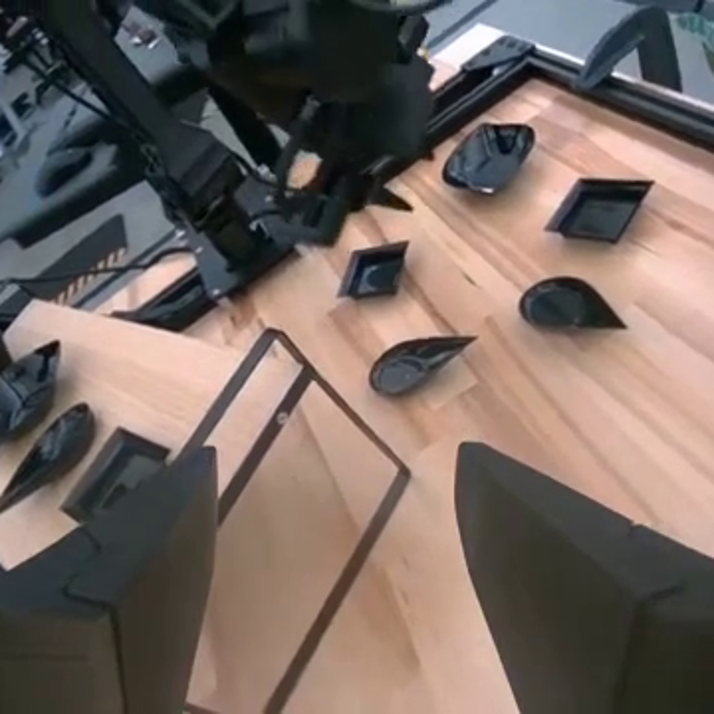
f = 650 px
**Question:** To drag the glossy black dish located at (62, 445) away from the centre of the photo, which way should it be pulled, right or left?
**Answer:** Left

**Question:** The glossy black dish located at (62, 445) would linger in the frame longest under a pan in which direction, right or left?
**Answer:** Left

